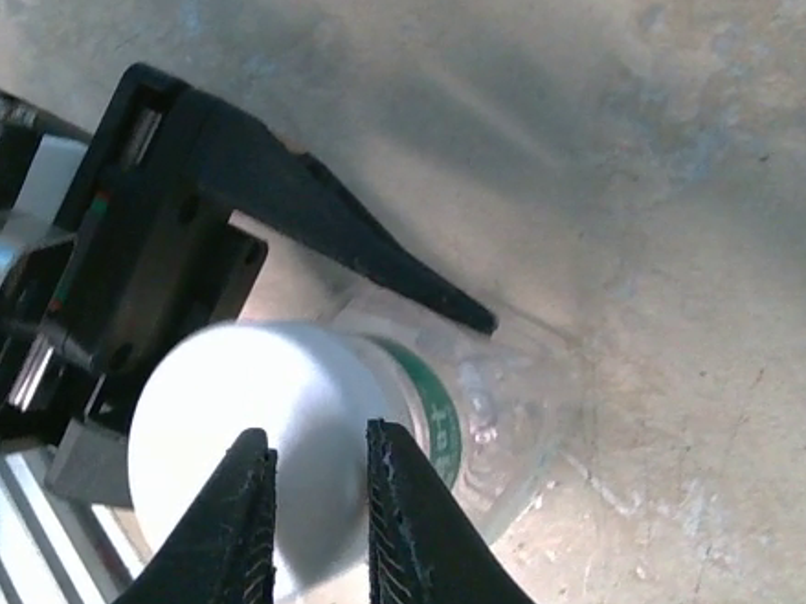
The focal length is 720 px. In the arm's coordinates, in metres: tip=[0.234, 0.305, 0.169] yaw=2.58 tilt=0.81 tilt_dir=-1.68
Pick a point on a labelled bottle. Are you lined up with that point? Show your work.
Labelled bottle: pixel (399, 380)
Where the gripper would land if lowered vertically: (336, 461)
Error right in the image ≈ 0.002 m
Error up in the image ≈ 0.012 m
Image right, in the arm's axes = (cos(yaw), sin(yaw)) = (cos(2.58), sin(2.58)) = (-0.846, 0.533)
Image up, in the arm's axes = (-sin(yaw), cos(yaw)) = (-0.533, -0.846)
Move = error right * image right + error up * image up = 0.002 * (-0.846, 0.533) + 0.012 * (-0.533, -0.846) = (-0.008, -0.009) m
New position = tip + move = (0.234, 0.305) + (-0.008, -0.009) = (0.226, 0.296) m
Length of the move = sqrt((-0.008)^2 + (-0.009)^2) = 0.012 m
Lined up (within 0.02 m)? 0.012 < 0.02, so yes
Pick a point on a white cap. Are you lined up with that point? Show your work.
White cap: pixel (289, 380)
Where the gripper would land if lowered vertically: (336, 461)
Error right in the image ≈ -0.006 m
Error up in the image ≈ 0.012 m
Image right, in the arm's axes = (cos(yaw), sin(yaw)) = (cos(2.58), sin(2.58)) = (-0.846, 0.533)
Image up, in the arm's axes = (-sin(yaw), cos(yaw)) = (-0.533, -0.846)
Move = error right * image right + error up * image up = -0.006 * (-0.846, 0.533) + 0.012 * (-0.533, -0.846) = (-0.001, -0.013) m
New position = tip + move = (0.234, 0.305) + (-0.001, -0.013) = (0.233, 0.292) m
Length of the move = sqrt((-0.001)^2 + (-0.013)^2) = 0.013 m
Lined up (within 0.02 m)? 0.013 < 0.02, so yes
